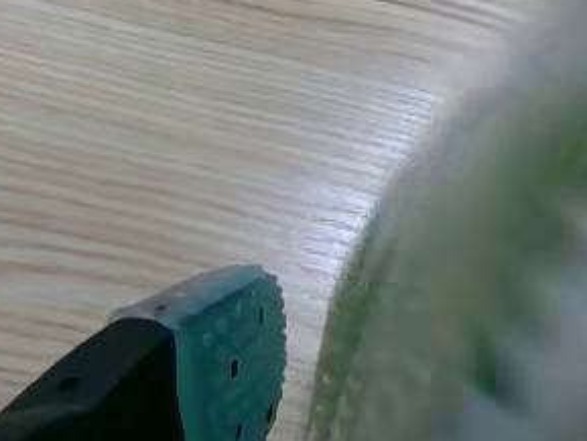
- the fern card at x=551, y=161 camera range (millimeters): 184
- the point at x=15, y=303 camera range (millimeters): 190
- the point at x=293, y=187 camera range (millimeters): 201
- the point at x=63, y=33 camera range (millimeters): 216
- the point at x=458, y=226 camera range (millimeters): 179
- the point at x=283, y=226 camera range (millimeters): 197
